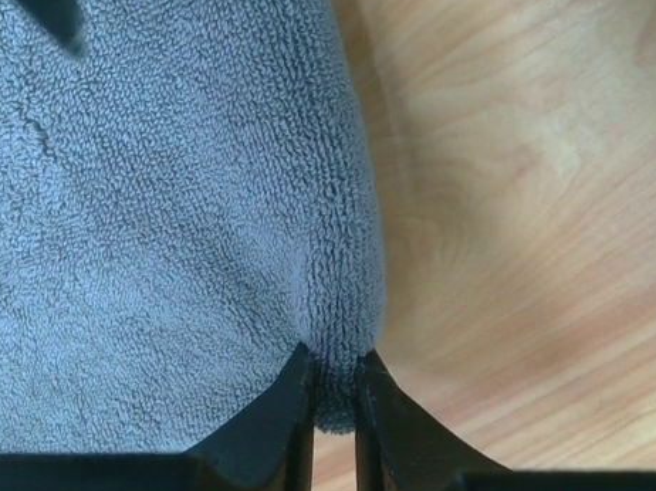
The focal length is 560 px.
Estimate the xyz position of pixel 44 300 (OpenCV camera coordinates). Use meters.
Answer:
(-0.082, 0.016, 0.161)

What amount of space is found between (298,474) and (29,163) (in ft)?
0.365

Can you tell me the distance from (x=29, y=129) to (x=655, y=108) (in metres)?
0.148

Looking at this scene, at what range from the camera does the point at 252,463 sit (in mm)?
74

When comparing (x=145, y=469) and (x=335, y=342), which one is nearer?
(x=145, y=469)

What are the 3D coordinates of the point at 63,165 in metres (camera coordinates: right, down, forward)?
(-0.068, -0.020, 0.145)

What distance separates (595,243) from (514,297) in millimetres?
23

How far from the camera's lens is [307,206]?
0.424 feet

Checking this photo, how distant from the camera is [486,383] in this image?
0.146 metres

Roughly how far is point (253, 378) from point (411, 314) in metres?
0.049

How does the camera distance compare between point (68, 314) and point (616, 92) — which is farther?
point (68, 314)

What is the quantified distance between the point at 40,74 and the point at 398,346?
113 millimetres

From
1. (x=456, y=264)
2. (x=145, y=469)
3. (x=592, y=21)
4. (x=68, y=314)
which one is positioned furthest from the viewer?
(x=68, y=314)

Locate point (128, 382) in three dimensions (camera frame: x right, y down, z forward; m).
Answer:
(-0.061, 0.042, 0.167)

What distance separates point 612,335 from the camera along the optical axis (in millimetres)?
135

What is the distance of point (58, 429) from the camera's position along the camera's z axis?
178 mm

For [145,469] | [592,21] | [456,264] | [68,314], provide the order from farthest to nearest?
[68,314]
[456,264]
[592,21]
[145,469]

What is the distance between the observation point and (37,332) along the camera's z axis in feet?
0.542

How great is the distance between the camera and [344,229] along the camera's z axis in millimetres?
129

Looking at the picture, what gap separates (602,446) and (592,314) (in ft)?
0.130

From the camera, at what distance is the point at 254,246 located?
0.141 meters

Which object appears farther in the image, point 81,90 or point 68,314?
point 68,314

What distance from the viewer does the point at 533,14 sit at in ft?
0.394
